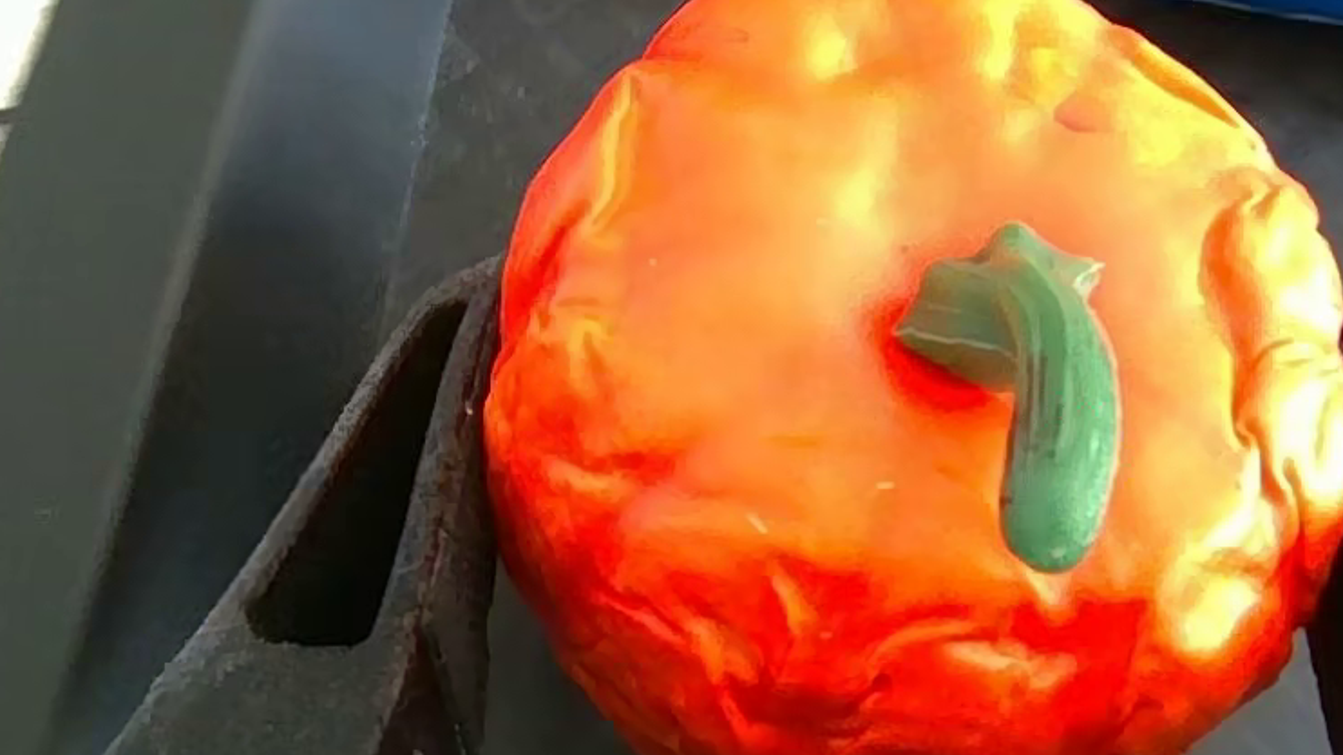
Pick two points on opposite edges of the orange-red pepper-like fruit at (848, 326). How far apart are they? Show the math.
True span ≈ 6.6 cm
Edges: (630, 66), (1194, 739)
Span in the image = sqrt((1194 - 630)^2 + (739 - 66)^2) = 878 px
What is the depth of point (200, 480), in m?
0.13
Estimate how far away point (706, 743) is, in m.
0.08
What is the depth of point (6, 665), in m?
0.11
